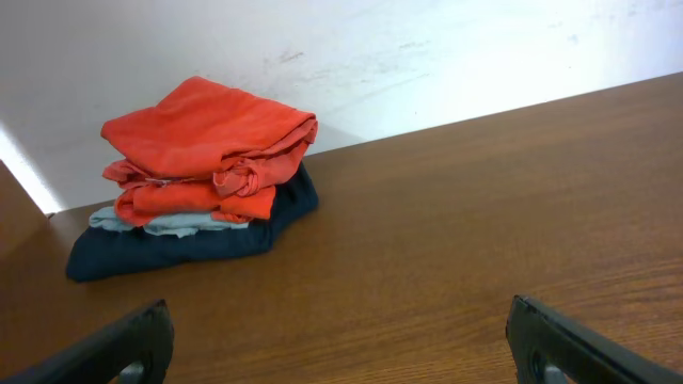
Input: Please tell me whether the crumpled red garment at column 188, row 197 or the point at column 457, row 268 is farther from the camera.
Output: crumpled red garment at column 188, row 197
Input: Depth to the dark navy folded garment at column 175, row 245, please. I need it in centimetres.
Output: 40.3
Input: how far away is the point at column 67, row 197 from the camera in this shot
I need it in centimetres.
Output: 65.5
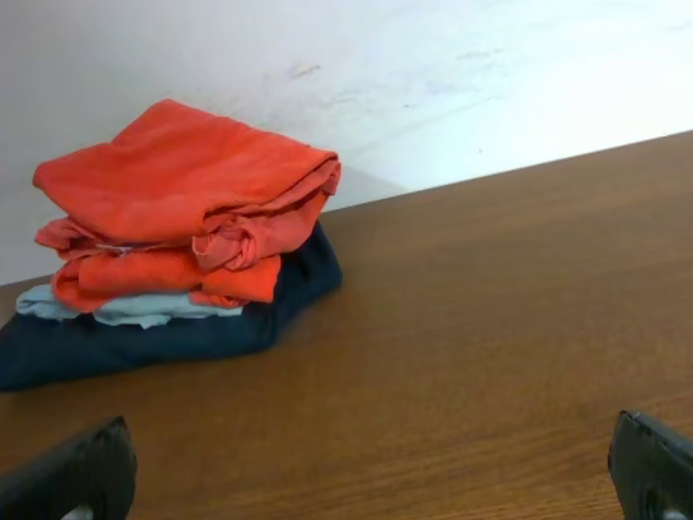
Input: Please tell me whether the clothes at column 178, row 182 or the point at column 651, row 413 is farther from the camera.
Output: clothes at column 178, row 182
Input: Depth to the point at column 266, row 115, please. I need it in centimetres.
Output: 57.6
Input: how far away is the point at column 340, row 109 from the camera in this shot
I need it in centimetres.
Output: 57.0
